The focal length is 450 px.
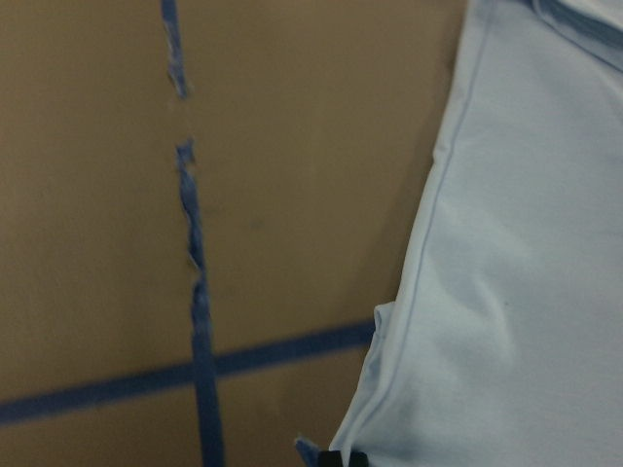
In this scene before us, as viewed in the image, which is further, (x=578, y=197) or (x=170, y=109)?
(x=170, y=109)

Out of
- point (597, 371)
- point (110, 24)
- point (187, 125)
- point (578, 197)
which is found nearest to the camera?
point (597, 371)

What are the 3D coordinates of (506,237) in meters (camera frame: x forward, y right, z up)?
(0.205, 0.088, -0.001)

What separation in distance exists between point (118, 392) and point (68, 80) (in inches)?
7.52

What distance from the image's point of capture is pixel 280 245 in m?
0.217

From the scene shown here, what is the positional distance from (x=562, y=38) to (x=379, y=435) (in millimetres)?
228

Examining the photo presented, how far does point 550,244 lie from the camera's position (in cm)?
20.1

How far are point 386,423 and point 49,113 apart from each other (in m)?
0.251

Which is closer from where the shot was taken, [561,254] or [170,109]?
[561,254]

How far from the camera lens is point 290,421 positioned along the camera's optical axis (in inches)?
7.32

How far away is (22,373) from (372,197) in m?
0.182

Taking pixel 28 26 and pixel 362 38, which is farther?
pixel 28 26

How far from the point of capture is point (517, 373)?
182mm

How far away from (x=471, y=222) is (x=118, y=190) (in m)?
0.180

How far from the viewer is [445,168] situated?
223mm

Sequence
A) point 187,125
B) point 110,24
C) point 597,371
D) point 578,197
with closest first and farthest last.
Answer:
point 597,371 < point 578,197 < point 187,125 < point 110,24

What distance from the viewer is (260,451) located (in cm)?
18.3

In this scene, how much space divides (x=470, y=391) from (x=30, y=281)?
0.212m

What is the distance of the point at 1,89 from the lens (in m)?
0.277

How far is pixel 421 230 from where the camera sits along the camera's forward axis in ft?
0.692

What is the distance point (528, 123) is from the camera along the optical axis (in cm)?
22.8

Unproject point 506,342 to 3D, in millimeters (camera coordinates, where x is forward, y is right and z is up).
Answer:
(187, 80, -44)

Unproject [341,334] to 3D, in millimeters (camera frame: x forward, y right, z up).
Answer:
(197, 13, -43)
